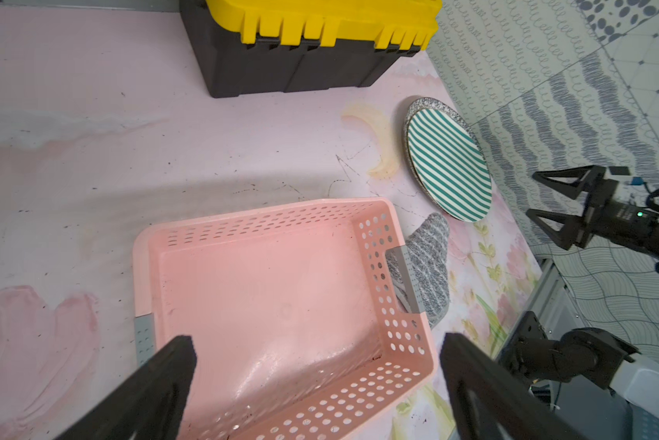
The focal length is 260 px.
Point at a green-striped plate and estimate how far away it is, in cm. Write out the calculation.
Position in the image: (448, 164)
Edges: (415, 113), (483, 216)
Apparent span = √((483 − 415)² + (216 − 113)²) = 123 px
Physical span ≈ 25.6 cm
Distance = focal length × physical span ÷ apparent span = 260 × 25.6 ÷ 123 = 54.1 cm
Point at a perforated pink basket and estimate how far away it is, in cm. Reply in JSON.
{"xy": [272, 282], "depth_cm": 32.5}
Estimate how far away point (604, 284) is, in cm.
62.2
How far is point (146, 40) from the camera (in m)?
0.34
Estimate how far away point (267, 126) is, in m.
0.39
